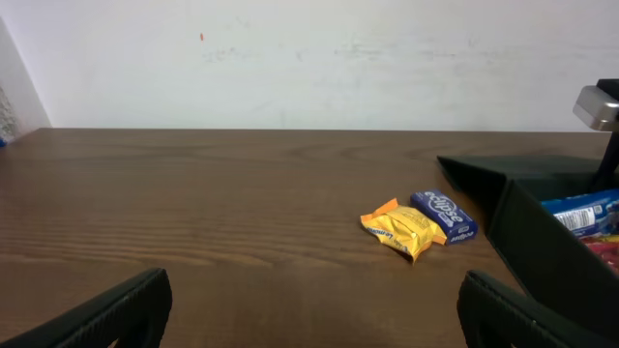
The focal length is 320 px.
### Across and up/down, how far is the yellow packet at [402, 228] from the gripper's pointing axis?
Right 9.5 centimeters, down 12.3 centimeters

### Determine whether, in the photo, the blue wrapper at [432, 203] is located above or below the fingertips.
Above

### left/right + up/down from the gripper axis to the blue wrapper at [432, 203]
Right 14.2 centimeters, down 12.0 centimeters

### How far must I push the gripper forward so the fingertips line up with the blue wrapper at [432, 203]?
About 24.5 centimeters

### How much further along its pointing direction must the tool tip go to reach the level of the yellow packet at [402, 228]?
About 20.0 centimeters

